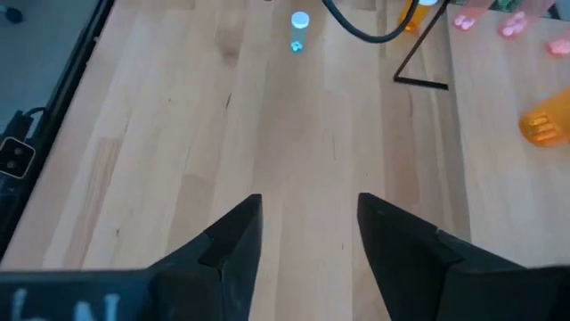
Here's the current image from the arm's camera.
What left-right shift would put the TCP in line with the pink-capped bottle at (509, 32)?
Close to 24.5 cm to the right.
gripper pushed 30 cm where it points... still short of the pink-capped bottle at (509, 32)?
no
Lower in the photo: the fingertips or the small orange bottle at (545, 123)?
The fingertips are lower in the photo.
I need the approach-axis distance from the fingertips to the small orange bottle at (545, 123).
The small orange bottle at (545, 123): 16.5 cm.
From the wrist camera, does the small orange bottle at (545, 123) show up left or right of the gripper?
right
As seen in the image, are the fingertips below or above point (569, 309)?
In the image, the fingertips are above point (569, 309).
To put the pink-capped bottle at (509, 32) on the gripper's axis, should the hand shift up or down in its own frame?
Move up.
